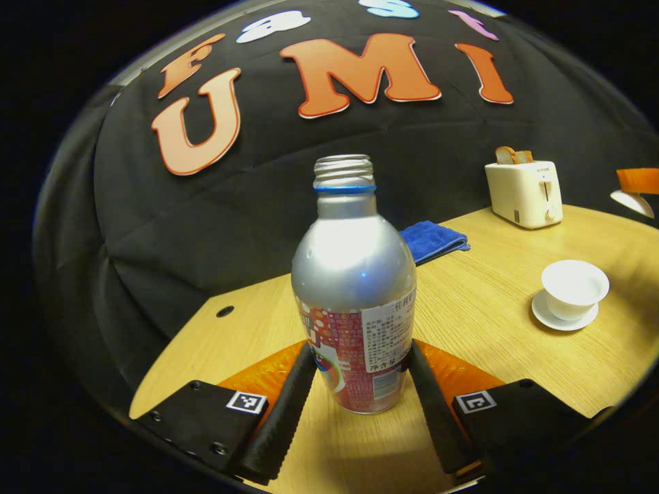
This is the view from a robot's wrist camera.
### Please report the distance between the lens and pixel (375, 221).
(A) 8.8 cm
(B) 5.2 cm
(A)

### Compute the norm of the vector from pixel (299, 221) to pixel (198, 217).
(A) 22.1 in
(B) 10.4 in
(B)

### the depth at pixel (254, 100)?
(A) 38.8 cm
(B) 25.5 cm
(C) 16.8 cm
(A)

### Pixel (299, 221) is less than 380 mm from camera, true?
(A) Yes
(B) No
(B)

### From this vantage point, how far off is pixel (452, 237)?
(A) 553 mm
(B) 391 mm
(B)

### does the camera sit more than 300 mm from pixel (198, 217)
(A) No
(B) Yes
(B)

